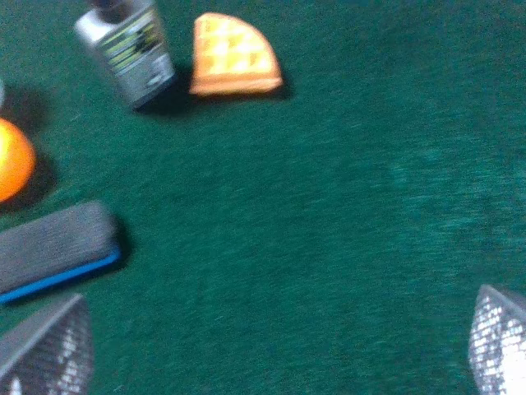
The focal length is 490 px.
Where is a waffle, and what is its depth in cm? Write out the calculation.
Position in the image: (234, 59)
Edges: (236, 18), (236, 93)
Apparent size = 93 - 18 = 75 px
True size ≈ 7.4 cm
Depth = focal length × true size / apparent size = 490 × 7.4 / 75 = 48.3 cm
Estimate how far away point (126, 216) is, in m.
0.463
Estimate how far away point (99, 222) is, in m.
0.433
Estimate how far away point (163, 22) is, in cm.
55.8
